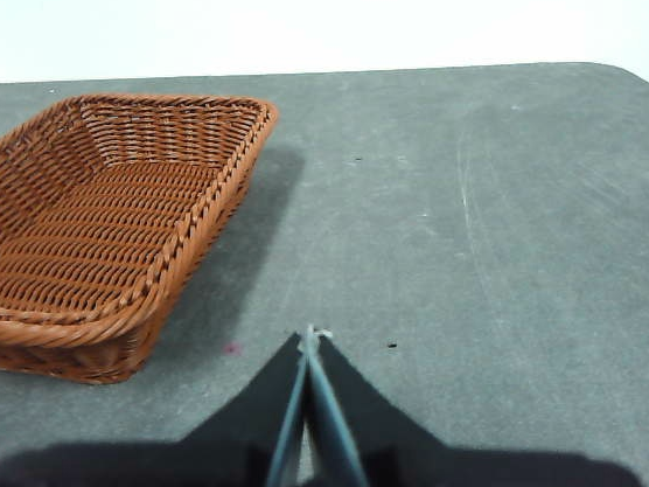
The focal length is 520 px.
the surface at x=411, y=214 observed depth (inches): 16.2
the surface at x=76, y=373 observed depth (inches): 9.5
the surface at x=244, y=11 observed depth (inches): 26.5
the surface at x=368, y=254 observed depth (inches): 14.5
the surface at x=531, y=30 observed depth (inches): 27.5
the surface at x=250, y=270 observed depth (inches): 13.9
